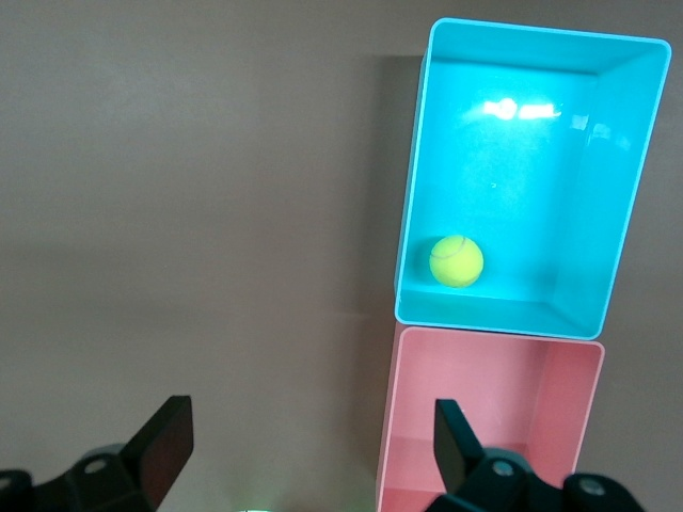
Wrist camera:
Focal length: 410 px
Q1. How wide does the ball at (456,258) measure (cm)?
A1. 6.4

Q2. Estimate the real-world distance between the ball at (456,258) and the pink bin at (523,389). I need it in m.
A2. 0.251

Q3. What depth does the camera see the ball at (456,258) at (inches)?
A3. 19.6

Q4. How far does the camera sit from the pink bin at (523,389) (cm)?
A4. 59.9

